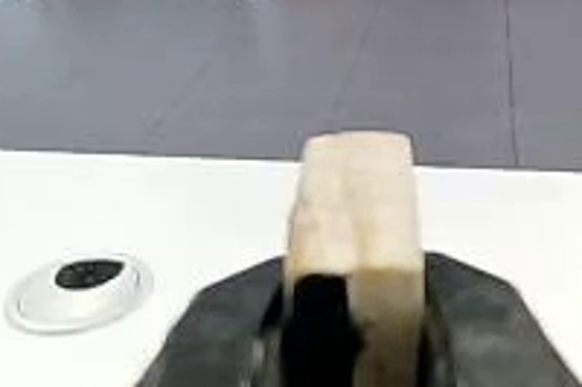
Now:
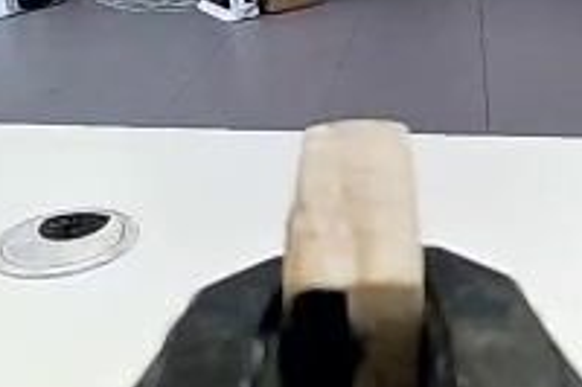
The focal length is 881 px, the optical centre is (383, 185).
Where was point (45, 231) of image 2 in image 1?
[61, 280]
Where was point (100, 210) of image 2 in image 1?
[115, 257]
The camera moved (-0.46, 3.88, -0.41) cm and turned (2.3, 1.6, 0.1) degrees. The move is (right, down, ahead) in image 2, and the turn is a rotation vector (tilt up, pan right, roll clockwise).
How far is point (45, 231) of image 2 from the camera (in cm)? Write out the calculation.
Match in image 1: (61, 280)
Lens distortion: small
With the camera's turn undone = (61, 280) rotated by (-2.3, -1.6, -0.1) degrees = (31, 318)
Parallax in y = 318 - 231 = 87 px
Pixels from centre = 318 - 185 = 133 px
Depth = (focal length * move down - pixels from centre * move ahead) / parallax = (881 * 3.88 - 133 * (-0.41)) / 87 = (3418.28 - (-54.53)) / 87 = 3472.81 / 87 = 39.9 cm
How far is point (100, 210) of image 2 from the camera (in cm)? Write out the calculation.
Match in image 1: (115, 257)
Lens distortion: small
With the camera's turn undone = (115, 257) rotated by (-2.3, -1.6, -0.1) degrees = (87, 294)
Parallax in y = 294 - 210 = 84 px
Pixels from centre = 294 - 185 = 109 px
Depth = (focal length * move down - pixels from centre * move ahead) / parallax = (881 * 3.88 - 109 * (-0.41)) / 84 = (3418.28 - (-44.69)) / 84 = 3462.97 / 84 = 41.2 cm
